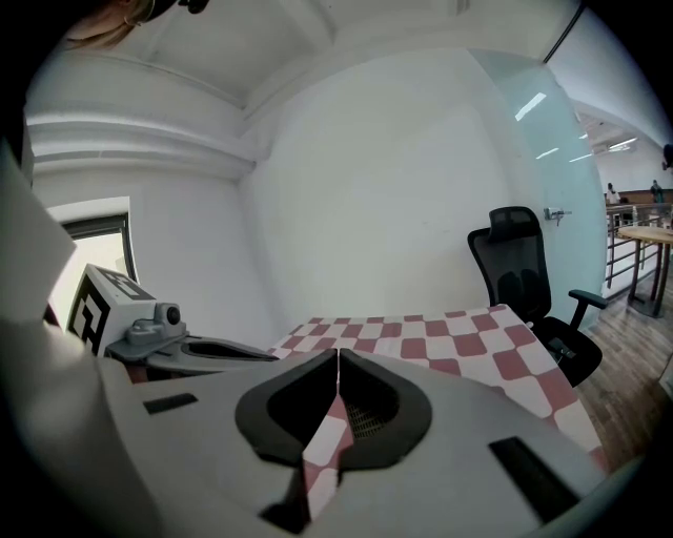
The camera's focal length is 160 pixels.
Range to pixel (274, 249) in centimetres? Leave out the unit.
137.3
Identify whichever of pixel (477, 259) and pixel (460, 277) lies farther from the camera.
pixel (460, 277)
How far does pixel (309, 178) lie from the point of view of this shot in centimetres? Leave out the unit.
110.8
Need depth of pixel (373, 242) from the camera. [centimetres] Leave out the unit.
105.7
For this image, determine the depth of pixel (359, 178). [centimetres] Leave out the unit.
98.9
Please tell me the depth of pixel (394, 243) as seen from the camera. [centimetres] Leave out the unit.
100.8
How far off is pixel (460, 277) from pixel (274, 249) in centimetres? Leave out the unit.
146.5
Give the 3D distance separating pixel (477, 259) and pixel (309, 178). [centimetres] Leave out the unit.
124.6
